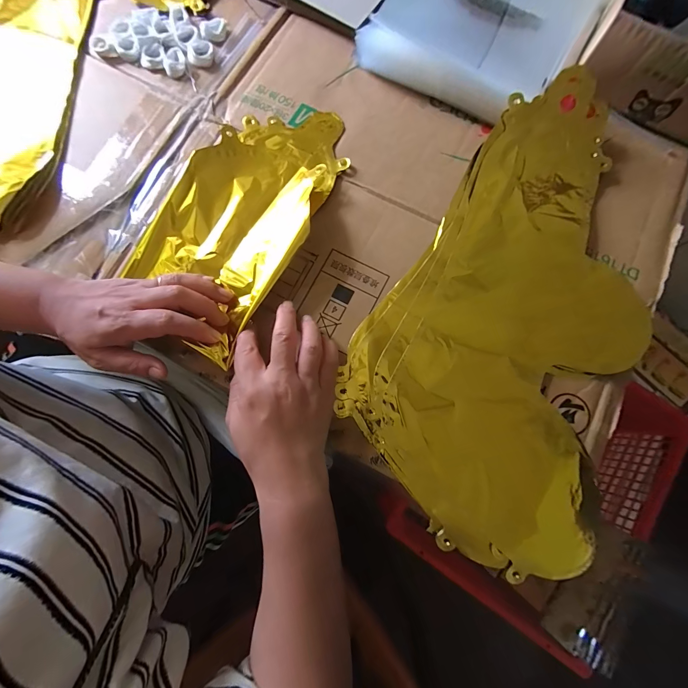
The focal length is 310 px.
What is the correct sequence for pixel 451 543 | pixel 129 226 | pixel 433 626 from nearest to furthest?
pixel 451 543
pixel 129 226
pixel 433 626

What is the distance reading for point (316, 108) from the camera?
1.156 feet

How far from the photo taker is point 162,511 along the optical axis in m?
0.32

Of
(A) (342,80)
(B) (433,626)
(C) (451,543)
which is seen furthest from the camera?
(B) (433,626)

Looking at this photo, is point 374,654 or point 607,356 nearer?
point 607,356

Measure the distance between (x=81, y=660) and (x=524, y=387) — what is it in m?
0.36

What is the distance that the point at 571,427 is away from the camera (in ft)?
0.93

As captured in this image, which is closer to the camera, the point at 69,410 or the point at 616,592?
the point at 69,410

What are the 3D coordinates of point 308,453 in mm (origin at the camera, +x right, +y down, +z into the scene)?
(-27, 84, 237)

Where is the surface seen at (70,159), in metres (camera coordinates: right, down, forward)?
(-0.297, -0.200, 0.336)

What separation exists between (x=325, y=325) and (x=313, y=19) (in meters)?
0.39

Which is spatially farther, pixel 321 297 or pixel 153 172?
pixel 153 172

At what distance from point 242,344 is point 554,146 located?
1.234 feet

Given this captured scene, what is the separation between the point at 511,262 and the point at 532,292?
3.6 centimetres

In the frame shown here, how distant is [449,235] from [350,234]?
3.92 inches

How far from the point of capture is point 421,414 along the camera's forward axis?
0.917 ft

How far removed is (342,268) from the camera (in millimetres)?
311

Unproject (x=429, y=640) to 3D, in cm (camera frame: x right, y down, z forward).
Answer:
(26.2, 90.9, 94.9)

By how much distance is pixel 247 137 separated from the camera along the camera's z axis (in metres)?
0.34

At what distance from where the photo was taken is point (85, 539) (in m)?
0.20

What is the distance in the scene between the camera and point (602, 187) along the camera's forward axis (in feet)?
1.09

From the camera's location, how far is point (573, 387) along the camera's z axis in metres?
0.29

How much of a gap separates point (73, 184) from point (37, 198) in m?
0.04
